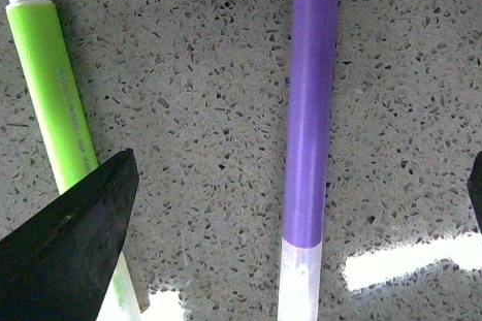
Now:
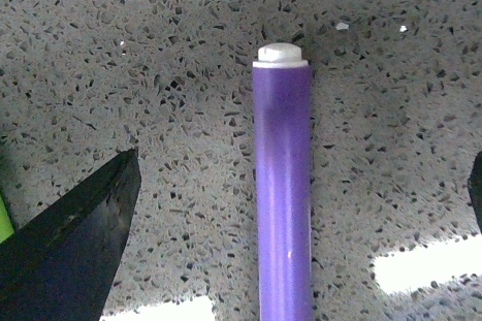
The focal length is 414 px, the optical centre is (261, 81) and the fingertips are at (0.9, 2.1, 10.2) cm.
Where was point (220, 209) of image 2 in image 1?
[256, 109]
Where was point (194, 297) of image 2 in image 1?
[229, 184]
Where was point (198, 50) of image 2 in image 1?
out of view
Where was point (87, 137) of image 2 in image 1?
[151, 44]
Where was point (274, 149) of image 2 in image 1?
[307, 60]
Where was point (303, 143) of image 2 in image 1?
[329, 55]
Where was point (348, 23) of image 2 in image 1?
out of view
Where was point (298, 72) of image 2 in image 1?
out of view
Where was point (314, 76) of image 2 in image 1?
[339, 5]
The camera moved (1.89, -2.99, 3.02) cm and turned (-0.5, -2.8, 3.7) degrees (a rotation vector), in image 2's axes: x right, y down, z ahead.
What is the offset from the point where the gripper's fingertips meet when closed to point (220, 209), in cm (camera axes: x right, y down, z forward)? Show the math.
In image 1: (256, 109)
Lens distortion: small
Without the rotation = (256, 109) rotated by (0.5, 2.8, -3.7) degrees = (278, 105)
Shift in y = 105 − 209 = -104 px
Pixels from centre = 105 − 81 = 24 px
Depth = (focal length × move down − pixels from centre × move ahead) ÷ shift = (414 × (-2.99) − 24 × 3.02) ÷ (-104) = (-1237.86 − 72.48) ÷ (-104) = -1310.34 ÷ (-104) = 12.6 cm
Right of the camera = (x − centre x) × depth ÷ focal length = (220 − 261) × 12.6 ÷ 414 = -1.2 cm
Down from the camera = (y − centre y) × depth ÷ focal length = (209 − 81) × 12.6 ÷ 414 = 3.9 cm
From the fingertips = (right, down, depth) − fingertips = (-1.2, 3.9, 12.6) − (0.9, 2.1, 10.2) = (-2.1, 1.8, 2.4) cm
Is that point where the fingertips would close? no
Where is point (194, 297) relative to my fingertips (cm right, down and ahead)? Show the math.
In image 1: (229, 184)
Lens distortion: small
Without the rotation = (229, 184) rotated by (0.5, 2.8, -3.7) degrees = (256, 181)
Shift in y = 181 − 297 = -116 px
Pixels from centre = 181 − 81 = 100 px
Depth = (focal length × move down − pixels from centre × move ahead) ÷ shift = (414 × (-2.99) − 100 × 3.02) ÷ (-116) = (-1237.86 − 302) ÷ (-116) = -1539.86 ÷ (-116) = 13.3 cm
Right of the camera = (x − centre x) × depth ÷ focal length = (194 − 261) × 13.3 ÷ 414 = -2.2 cm
Down from the camera = (y − centre y) × depth ÷ focal length = (297 − 81) × 13.3 ÷ 414 = 6.9 cm
From the fingertips = (right, down, depth) − fingertips = (-2.2, 6.9, 13.3) − (0.9, 2.1, 10.2) = (-3.1, 4.8, 3.1) cm
Is that point where the fingertips would close? no
